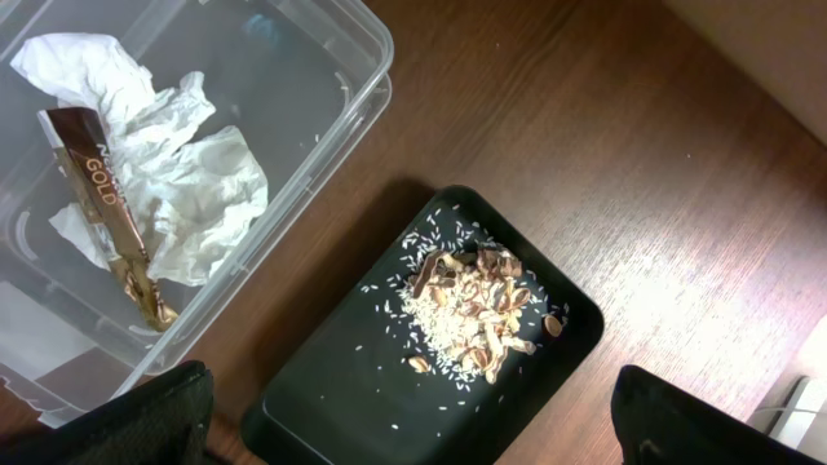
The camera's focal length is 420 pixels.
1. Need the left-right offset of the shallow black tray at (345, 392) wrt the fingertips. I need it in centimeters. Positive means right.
-5.8
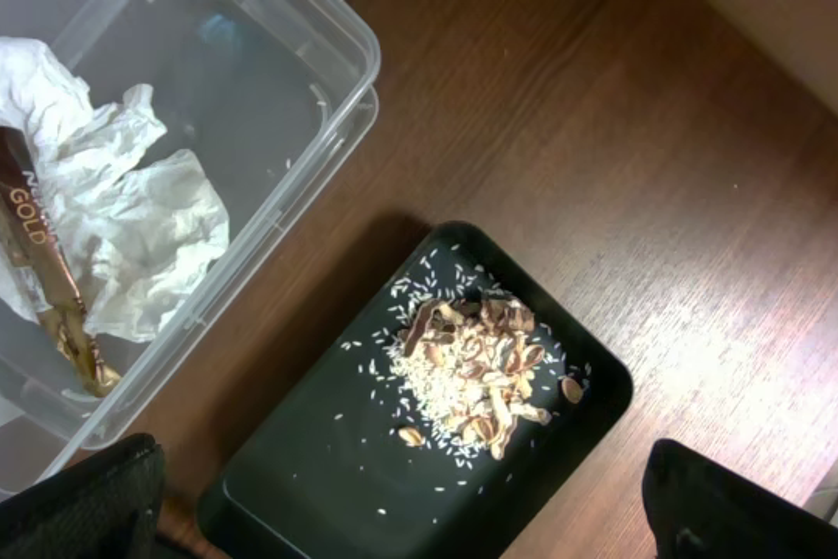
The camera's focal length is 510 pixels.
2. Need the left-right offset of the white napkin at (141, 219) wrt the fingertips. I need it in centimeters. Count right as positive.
-16.9
